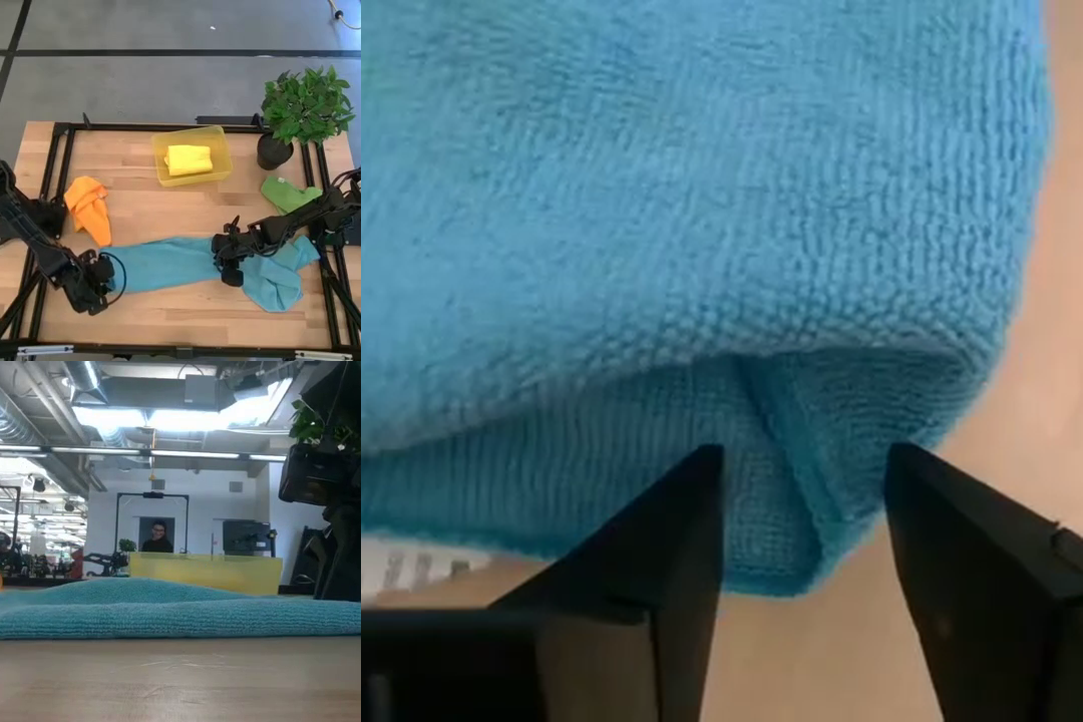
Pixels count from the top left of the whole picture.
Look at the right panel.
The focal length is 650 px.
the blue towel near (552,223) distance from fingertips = 56 mm
